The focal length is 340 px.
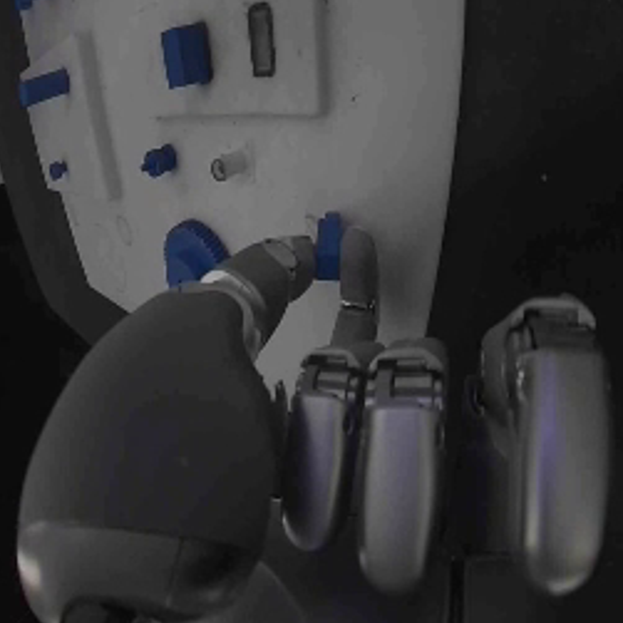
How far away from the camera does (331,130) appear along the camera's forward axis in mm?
132

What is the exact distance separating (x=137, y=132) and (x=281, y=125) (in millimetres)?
119

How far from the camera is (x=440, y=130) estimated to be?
110 mm

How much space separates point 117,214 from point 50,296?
1.532 feet

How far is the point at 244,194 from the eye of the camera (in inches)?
6.81

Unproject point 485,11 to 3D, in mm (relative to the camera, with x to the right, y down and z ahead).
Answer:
(59, -78, 88)

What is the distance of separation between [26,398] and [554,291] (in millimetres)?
1842

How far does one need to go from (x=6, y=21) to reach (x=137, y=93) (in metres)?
0.308

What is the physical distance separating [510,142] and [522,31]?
3.1cm

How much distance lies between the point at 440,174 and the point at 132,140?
19.8 centimetres

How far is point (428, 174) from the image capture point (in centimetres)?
12.0

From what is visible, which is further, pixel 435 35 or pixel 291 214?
pixel 291 214

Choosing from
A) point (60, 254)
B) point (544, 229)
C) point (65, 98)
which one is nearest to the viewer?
point (544, 229)

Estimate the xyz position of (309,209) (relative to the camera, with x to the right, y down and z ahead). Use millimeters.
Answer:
(-1, -38, 156)

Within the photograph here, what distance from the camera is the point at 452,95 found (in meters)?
0.102

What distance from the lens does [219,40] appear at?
12.8 centimetres

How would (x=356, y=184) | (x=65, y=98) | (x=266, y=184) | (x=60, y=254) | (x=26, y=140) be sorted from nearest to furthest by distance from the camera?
(x=356, y=184) < (x=266, y=184) < (x=65, y=98) < (x=26, y=140) < (x=60, y=254)

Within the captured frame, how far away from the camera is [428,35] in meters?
0.097

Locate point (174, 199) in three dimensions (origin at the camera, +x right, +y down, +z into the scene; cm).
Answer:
(-8.9, -5.9, 20.7)

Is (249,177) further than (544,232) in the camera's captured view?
Yes

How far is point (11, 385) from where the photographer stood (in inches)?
45.39

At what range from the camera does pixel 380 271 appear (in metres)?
0.150
